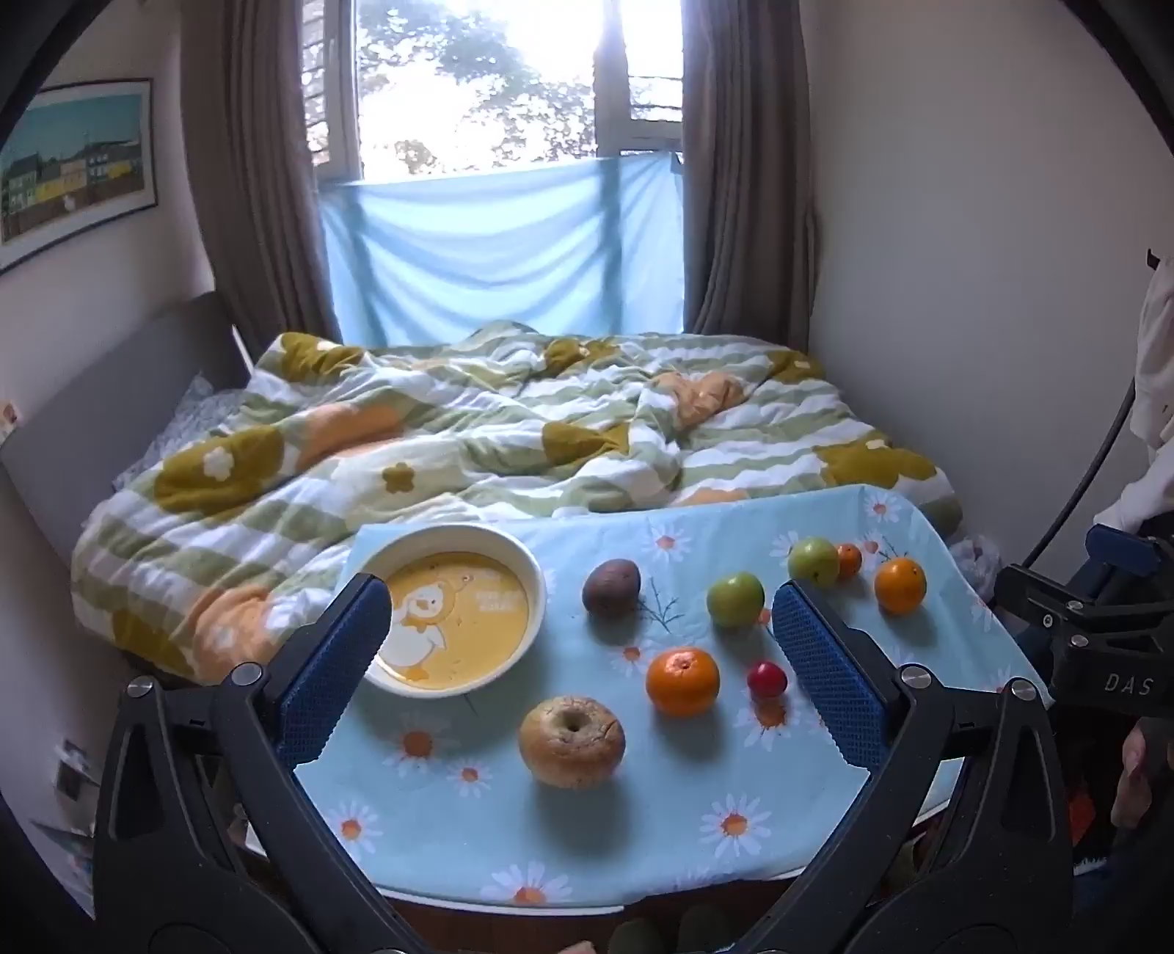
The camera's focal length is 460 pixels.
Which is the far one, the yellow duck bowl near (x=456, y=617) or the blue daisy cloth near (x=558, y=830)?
the yellow duck bowl

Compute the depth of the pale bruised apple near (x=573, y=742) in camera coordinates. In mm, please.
243 mm

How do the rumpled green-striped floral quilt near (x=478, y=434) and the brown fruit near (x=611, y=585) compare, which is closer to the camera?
the brown fruit

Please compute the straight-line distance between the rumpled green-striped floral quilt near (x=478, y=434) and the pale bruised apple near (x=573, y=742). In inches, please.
29.3 in

